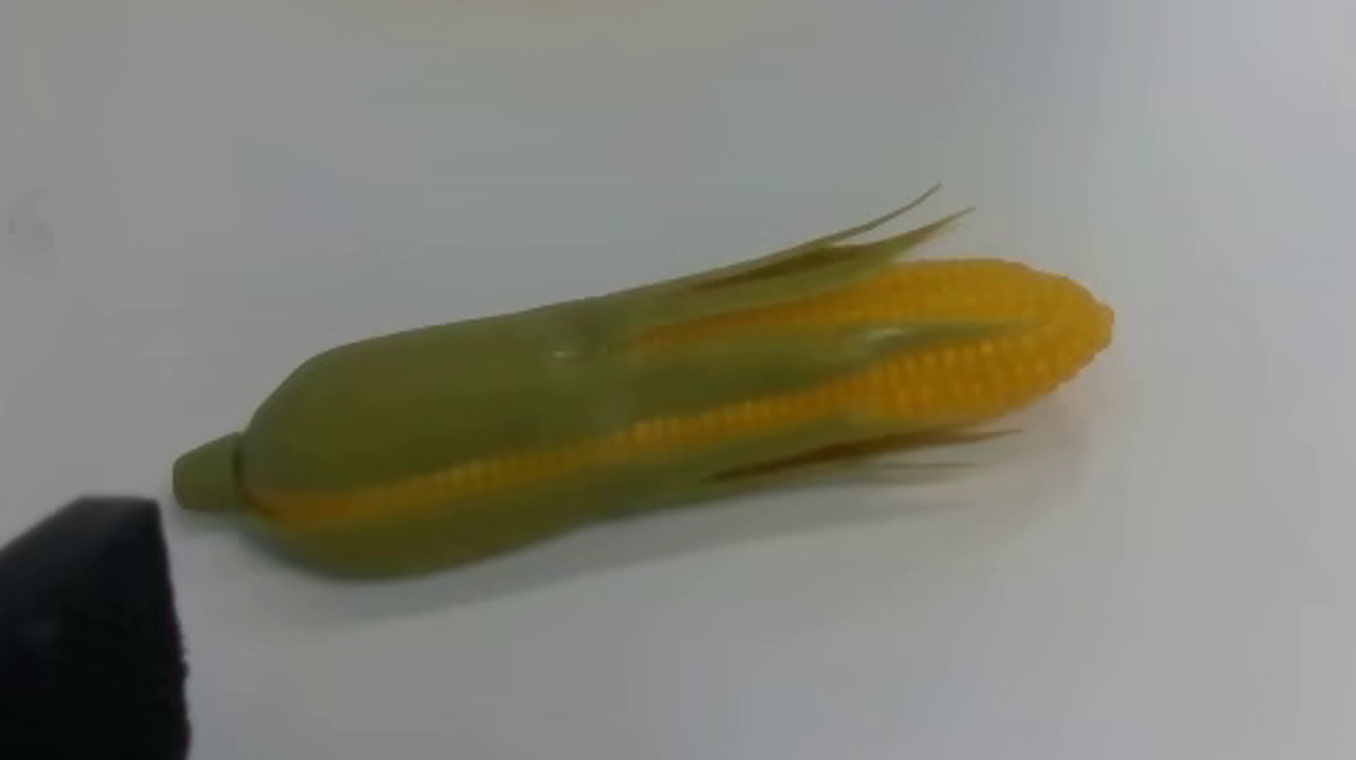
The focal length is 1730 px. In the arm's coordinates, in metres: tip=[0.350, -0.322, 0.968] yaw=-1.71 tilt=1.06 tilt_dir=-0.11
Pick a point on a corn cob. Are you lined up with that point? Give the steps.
Corn cob: at (649, 401)
Going straight down, the gripper lands: below the picture
Offset right in the picture ≈ -0.045 m
Offset up in the picture ≈ 0.141 m
Picture right, in the arm's axes = (cos(yaw), sin(yaw)) = (cos(-1.71), sin(-1.71)) = (-0.139, -0.990)
Picture up, in the arm's axes = (-sin(yaw), cos(yaw)) = (0.990, -0.139)
Move = offset right · picture right + offset up · picture up = -0.045 · (-0.139, -0.990) + 0.141 · (0.990, -0.139) = (0.146, 0.025) m
Target = tip + move = (0.350, -0.322) + (0.146, 0.025) = (0.496, -0.297) m
Distance to move = √(0.146² + 0.025²) = 0.148 m
Lined up (within 0.02 m)? 0.148 ≥ 0.02, so no
